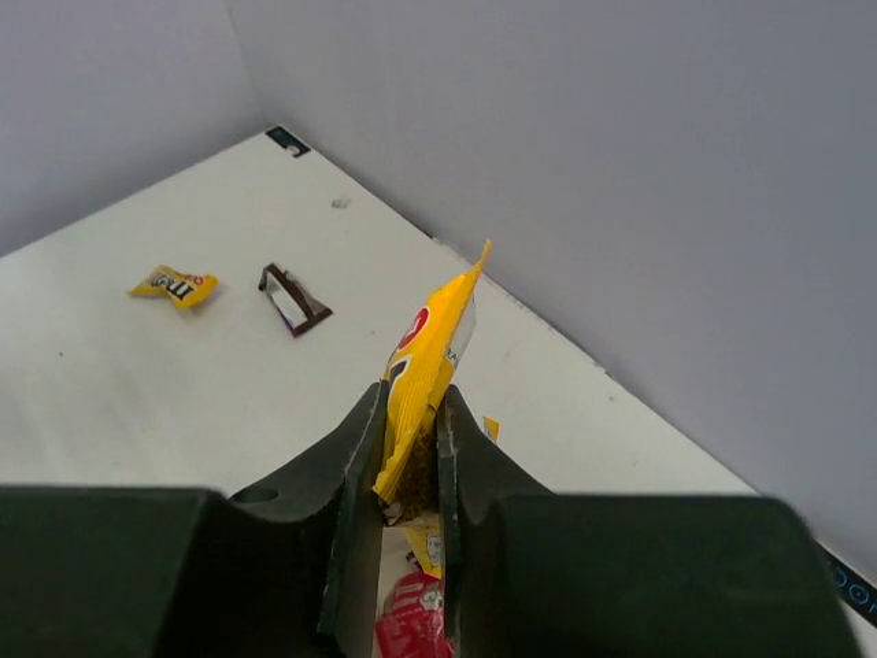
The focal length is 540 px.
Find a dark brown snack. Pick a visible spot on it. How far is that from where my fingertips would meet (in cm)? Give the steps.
Where the fingertips would meet: at (416, 397), depth: about 14.9 cm
Dark brown snack: at (293, 302), depth: about 70.5 cm
Ahead = object depth - fingertip depth = 70.5 - 14.9 = 55.6 cm
Right of the fingertips: about -18.4 cm
Down from the fingertips: about -6.2 cm
Straight-line distance = sqrt(ahead^2 + right^2 + down^2) = sqrt(55.6^2 + (-18.4)^2 + (-6.2)^2) = 58.9 cm
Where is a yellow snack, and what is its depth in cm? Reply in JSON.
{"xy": [187, 291], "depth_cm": 70.6}
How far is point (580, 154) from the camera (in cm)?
50.0
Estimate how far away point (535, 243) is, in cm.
62.9
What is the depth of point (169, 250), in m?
0.809
